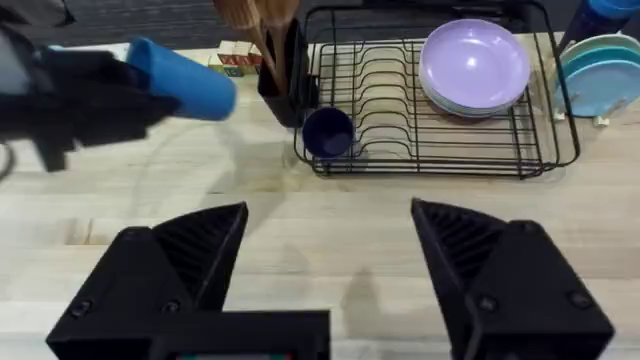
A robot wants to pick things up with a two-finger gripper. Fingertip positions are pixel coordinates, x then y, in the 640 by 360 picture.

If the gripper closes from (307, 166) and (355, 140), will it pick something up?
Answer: Yes

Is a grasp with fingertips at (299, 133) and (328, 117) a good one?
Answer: No

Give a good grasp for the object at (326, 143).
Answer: [[300, 133], [357, 125]]

